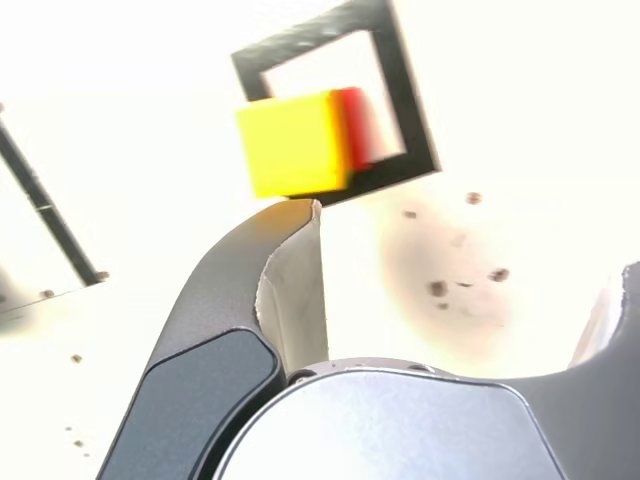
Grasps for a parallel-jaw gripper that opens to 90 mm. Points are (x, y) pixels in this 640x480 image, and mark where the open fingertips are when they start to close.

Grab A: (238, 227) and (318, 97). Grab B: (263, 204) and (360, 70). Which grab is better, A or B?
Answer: B

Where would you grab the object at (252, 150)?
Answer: [[241, 149], [369, 127]]

